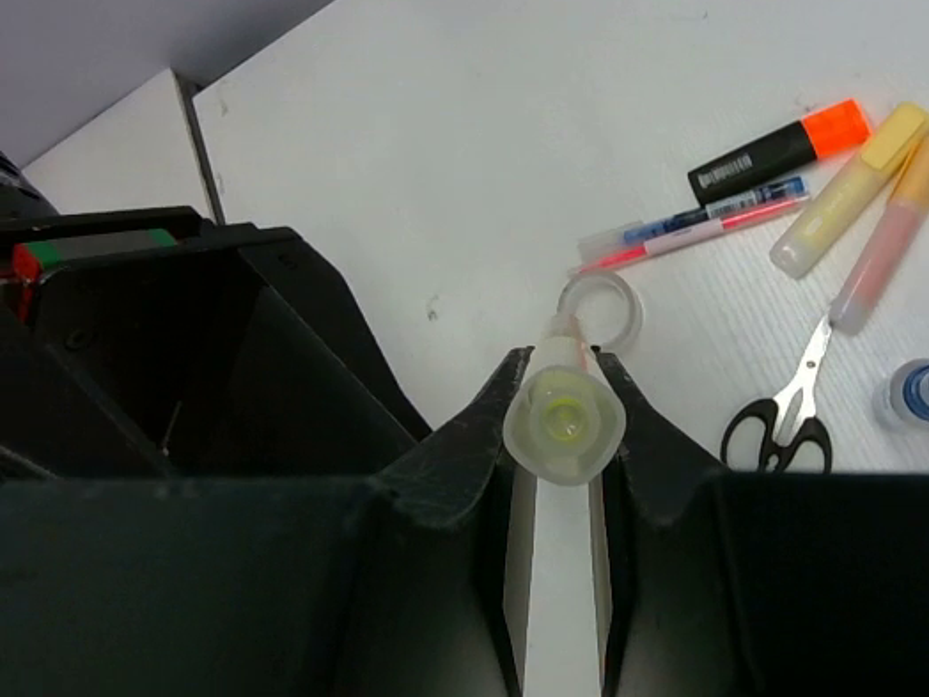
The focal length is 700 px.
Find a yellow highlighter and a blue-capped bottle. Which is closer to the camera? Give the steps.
Yellow highlighter: pixel (880, 156), depth ≈ 38.9 cm
Blue-capped bottle: pixel (928, 394), depth ≈ 26.1 cm
Compare the depths: 26.1 < 38.9
Answer: blue-capped bottle
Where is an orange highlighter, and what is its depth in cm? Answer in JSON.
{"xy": [928, 169], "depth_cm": 37.8}
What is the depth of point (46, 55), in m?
0.55
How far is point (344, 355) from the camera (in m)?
0.14
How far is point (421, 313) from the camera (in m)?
0.48
